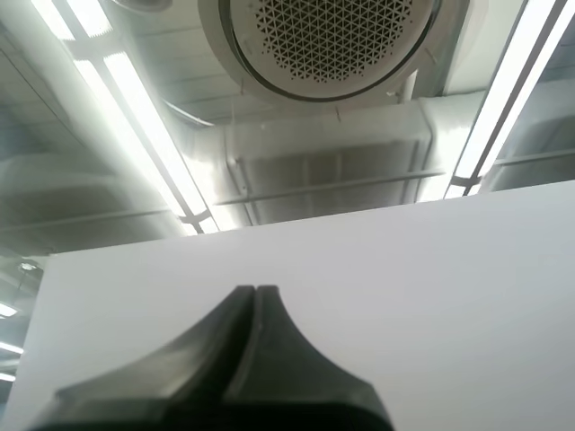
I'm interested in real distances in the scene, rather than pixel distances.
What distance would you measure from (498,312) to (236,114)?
6.593 ft

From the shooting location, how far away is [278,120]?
2.328 meters

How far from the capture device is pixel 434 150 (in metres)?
2.260

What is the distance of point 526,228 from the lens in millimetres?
664

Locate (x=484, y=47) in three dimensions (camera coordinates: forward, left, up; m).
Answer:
(1.861, -1.027, 0.902)

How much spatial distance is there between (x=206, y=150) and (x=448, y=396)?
2.048m

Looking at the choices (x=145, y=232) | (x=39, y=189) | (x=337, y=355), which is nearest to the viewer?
(x=337, y=355)

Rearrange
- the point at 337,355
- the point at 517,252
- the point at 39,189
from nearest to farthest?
the point at 337,355, the point at 517,252, the point at 39,189

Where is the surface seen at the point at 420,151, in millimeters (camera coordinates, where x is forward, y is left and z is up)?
(2263, -824, 411)

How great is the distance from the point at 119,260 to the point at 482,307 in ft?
2.174

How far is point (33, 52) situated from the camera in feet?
4.382

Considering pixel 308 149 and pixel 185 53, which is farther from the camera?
pixel 308 149

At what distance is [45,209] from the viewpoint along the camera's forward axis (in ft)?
6.221

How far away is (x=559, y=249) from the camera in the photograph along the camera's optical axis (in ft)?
2.012

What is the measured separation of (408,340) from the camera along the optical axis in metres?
0.531

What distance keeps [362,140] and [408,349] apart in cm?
180.8

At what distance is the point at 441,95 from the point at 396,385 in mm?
2144

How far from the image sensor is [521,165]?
217.8cm

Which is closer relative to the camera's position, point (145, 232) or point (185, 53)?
point (185, 53)

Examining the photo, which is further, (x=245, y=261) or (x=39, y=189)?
(x=39, y=189)

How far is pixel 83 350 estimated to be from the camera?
1.897 feet

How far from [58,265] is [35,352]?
0.177 metres

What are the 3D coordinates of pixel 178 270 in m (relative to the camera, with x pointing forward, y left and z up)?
(0.662, 0.219, -0.107)
